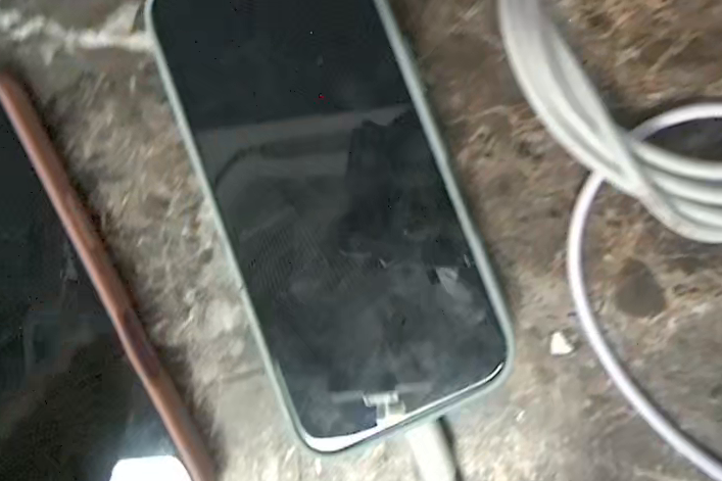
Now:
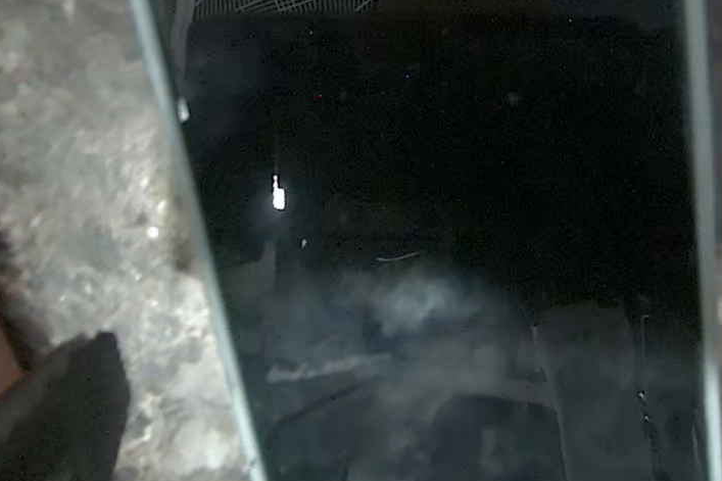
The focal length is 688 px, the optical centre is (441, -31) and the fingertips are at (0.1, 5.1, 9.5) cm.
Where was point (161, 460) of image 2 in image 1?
[200, 332]
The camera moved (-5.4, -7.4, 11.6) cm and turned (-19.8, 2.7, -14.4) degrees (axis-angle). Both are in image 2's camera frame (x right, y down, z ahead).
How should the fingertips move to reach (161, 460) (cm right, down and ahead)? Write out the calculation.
Same point in image 1: (200, 332)
Lens distortion: small
Corrected for the turn = (200, 332) rotated by (19.8, -2.7, 14.4) degrees = (139, 5)
Parallax in y = 5 - 460 = -455 px
Pixels from centre = 5 - (-31) = 36 px
Depth = (focal length * move down - pixels from centre * move ahead) / parallax = (688 * (-7.4) - 36 * 11.6) / (-455) = (-5091.2 - 417.6) / (-455) = -5508.8 / (-455) = 12.1 cm
Right of the camera: about -4.9 cm
Down from the camera: about 8.0 cm
From the fingertips = (right, down, depth) - fingertips = (-4.9, 8.0, 12.1) - (0.1, 5.1, 9.5) = (-5.0, 2.9, 2.6) cm
Would the fingertips close on that exact spot? no
